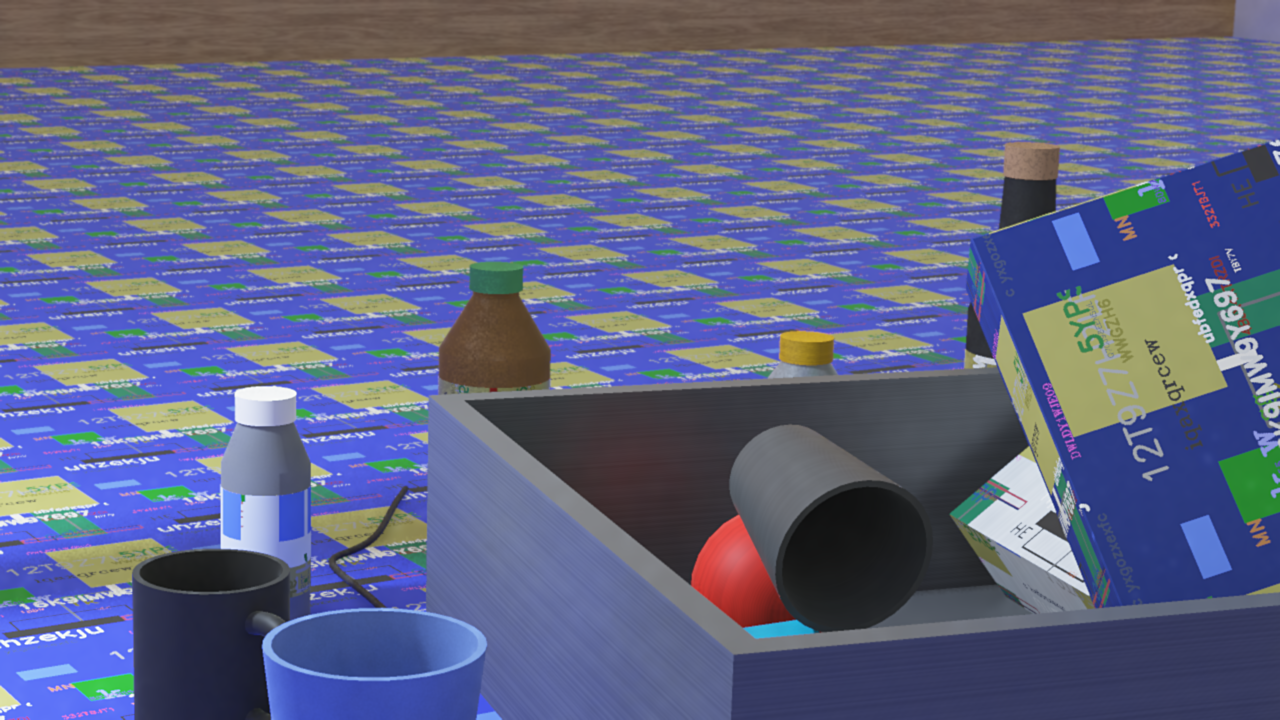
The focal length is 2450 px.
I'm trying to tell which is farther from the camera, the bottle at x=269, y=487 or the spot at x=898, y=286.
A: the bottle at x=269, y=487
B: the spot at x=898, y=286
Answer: B
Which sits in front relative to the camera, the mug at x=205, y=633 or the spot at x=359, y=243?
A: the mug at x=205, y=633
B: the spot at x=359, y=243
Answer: A
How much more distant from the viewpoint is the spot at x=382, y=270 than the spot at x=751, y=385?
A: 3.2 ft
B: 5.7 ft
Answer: A
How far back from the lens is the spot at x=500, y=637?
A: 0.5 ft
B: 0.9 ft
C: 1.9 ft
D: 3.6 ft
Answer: D
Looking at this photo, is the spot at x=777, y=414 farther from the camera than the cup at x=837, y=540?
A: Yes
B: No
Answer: A
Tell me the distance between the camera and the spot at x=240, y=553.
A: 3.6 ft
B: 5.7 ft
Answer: A
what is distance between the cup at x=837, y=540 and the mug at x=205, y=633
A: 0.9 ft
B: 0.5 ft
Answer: A
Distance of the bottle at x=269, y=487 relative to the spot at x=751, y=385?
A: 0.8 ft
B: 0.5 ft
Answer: A
